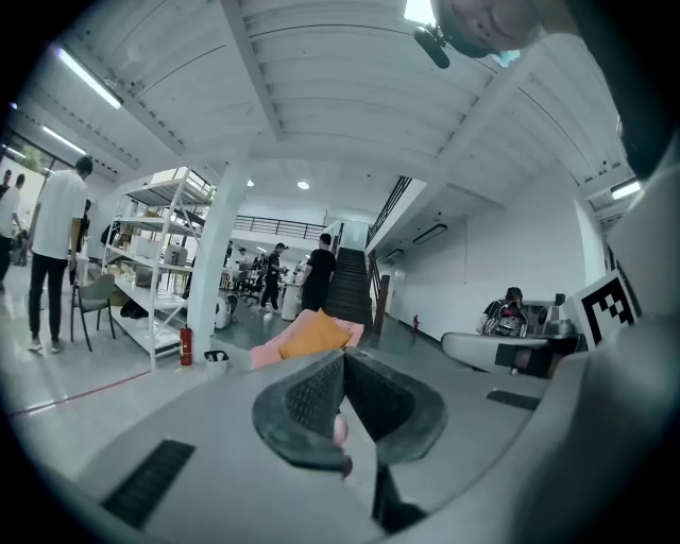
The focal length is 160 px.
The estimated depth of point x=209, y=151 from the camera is 62 inches.
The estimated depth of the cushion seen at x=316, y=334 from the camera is 47 inches.
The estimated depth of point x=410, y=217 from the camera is 108 inches.
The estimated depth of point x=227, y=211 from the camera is 60 inches.
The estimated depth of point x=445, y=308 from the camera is 116 inches.
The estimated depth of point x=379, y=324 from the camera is 128 inches.
